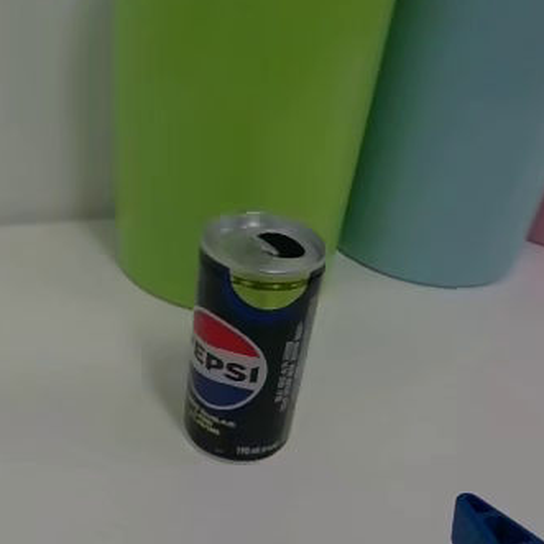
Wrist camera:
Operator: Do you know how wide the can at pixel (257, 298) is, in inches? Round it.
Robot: I'd say 2in.
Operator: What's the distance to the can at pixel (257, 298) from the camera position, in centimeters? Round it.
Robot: It's roughly 25cm from the lens.
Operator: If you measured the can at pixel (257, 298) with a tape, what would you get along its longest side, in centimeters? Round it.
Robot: Around 11cm, longest side.
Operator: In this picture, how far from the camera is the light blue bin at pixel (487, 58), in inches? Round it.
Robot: Maybe 14in.
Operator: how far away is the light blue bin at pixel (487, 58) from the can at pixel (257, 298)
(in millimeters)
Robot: That's roughly 232mm.
